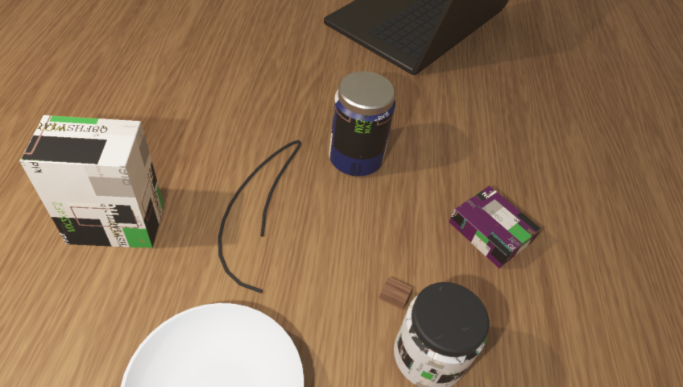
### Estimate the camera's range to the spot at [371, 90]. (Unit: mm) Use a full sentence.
Along the camera's viewing axis, the spot at [371, 90] is 673mm out.

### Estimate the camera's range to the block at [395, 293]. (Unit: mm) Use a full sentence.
Along the camera's viewing axis, the block at [395, 293] is 621mm out.

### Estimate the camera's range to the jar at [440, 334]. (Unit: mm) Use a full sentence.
Along the camera's viewing axis, the jar at [440, 334] is 500mm out.

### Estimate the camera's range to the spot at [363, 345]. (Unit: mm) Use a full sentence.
Along the camera's viewing axis, the spot at [363, 345] is 593mm out.

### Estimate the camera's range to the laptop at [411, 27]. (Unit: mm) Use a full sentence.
Along the camera's viewing axis, the laptop at [411, 27] is 989mm out.

